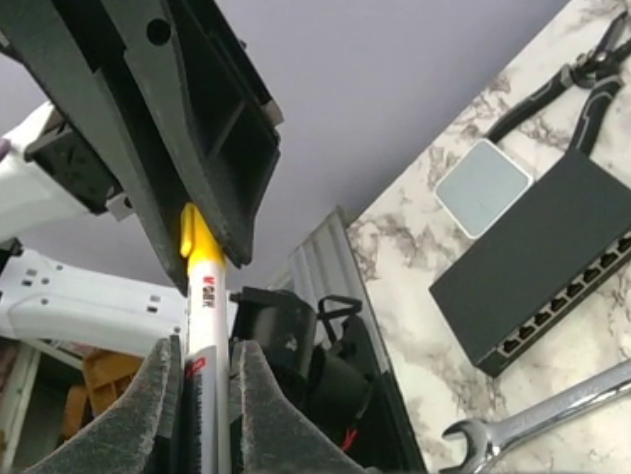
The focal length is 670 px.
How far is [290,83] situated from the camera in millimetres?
730

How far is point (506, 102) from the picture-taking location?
0.672m

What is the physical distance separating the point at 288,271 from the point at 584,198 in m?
0.429

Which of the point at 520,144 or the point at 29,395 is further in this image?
the point at 29,395

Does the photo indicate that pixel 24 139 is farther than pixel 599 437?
No

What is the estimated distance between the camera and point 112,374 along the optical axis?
2.272 m

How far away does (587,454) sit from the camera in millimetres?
414

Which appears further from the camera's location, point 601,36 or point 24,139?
point 601,36

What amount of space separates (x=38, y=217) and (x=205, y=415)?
1.124 feet

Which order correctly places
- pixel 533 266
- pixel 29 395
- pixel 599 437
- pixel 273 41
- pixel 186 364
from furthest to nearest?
pixel 29 395, pixel 273 41, pixel 533 266, pixel 599 437, pixel 186 364

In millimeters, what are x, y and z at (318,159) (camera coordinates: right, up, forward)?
(2, 89, 787)

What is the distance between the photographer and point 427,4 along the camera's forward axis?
703mm

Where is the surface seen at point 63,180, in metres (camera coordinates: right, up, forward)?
(-0.148, 0.033, 0.377)

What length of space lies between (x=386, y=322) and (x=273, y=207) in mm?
247

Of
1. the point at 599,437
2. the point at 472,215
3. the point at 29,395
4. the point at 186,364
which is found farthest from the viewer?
the point at 29,395

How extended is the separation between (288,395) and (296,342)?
45mm

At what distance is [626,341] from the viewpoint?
43.6cm

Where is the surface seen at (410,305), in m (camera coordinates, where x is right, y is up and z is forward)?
(0.085, -0.063, 0.620)

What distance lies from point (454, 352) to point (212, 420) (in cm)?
45.5

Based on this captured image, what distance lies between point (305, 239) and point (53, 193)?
482mm

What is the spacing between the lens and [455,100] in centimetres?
76.5

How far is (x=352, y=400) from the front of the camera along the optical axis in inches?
22.24

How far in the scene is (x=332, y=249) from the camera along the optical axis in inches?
30.98
